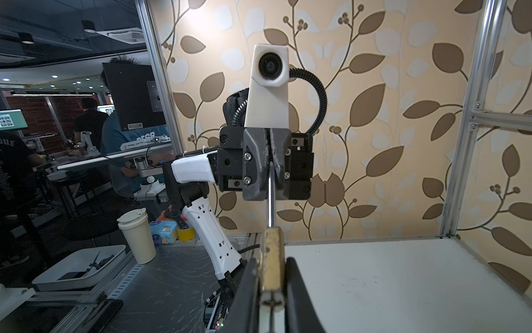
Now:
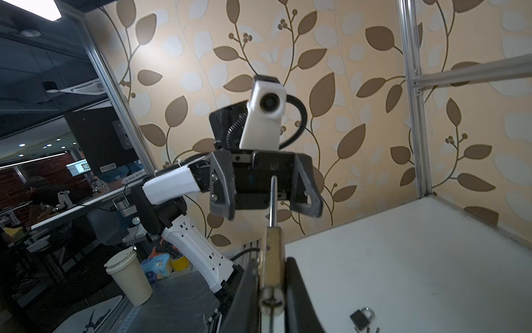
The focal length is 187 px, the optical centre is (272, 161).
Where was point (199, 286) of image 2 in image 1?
[200, 263]
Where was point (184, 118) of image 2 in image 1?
[218, 95]
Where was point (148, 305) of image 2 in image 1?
[150, 266]
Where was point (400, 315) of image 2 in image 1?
out of view
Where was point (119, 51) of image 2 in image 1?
[167, 10]
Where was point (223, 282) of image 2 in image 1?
[227, 273]
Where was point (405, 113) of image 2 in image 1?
[451, 146]
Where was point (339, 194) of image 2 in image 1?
[356, 210]
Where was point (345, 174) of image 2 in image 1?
[368, 192]
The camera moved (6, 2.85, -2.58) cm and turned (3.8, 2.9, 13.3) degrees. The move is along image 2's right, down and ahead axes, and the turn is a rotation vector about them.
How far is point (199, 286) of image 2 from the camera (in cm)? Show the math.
In image 1: (200, 263)
Lens distortion: small, but non-square pixels can throw off triangulation
Depth by eye ~ 68.8 cm
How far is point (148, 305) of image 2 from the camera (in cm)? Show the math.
In image 1: (150, 266)
Lens distortion: small, but non-square pixels can throw off triangulation
Depth by eye ~ 68.4 cm
